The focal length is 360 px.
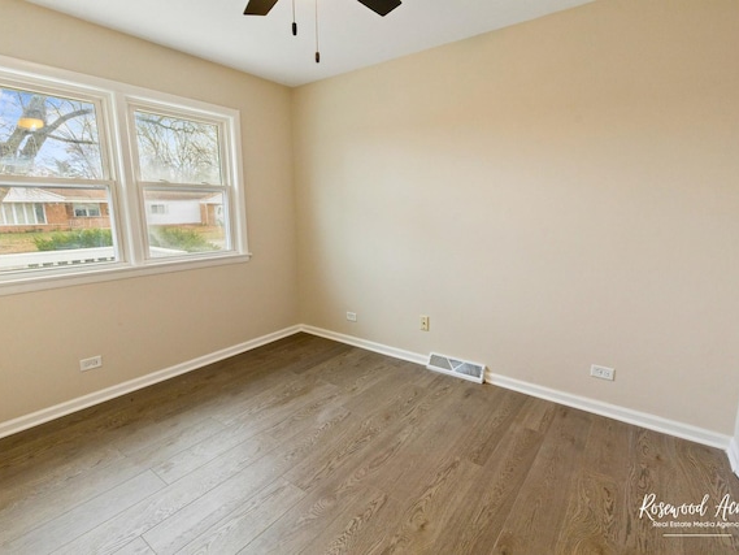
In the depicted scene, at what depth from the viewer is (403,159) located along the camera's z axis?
3.10 metres

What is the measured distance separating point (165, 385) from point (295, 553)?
194 cm

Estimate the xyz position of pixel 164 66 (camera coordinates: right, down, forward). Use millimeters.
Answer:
(-1587, -1627, 2766)

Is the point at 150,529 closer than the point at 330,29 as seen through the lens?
Yes

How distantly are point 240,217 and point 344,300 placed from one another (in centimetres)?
131

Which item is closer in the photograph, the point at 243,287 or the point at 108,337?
the point at 108,337

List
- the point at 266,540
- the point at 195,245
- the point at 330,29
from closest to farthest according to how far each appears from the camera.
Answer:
the point at 266,540
the point at 330,29
the point at 195,245

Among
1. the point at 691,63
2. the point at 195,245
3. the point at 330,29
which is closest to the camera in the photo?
the point at 691,63

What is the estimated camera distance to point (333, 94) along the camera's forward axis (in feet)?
11.3

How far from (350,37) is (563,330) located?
2601 mm

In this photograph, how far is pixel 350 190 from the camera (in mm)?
3487

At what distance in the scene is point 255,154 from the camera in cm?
349

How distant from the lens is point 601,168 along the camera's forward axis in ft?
7.47

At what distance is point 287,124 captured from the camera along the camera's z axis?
3764 millimetres

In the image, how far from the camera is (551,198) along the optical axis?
2.47 meters

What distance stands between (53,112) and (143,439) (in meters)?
2.19

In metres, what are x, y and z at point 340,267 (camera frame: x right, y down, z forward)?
(-0.30, -0.11, 3.71)

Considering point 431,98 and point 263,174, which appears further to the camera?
point 263,174

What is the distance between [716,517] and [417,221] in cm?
244

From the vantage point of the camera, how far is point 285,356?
3437mm

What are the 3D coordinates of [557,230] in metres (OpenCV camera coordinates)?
(1.30, -0.32, 2.48)

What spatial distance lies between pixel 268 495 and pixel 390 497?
0.61 meters

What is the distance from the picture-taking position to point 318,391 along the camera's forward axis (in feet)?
9.14
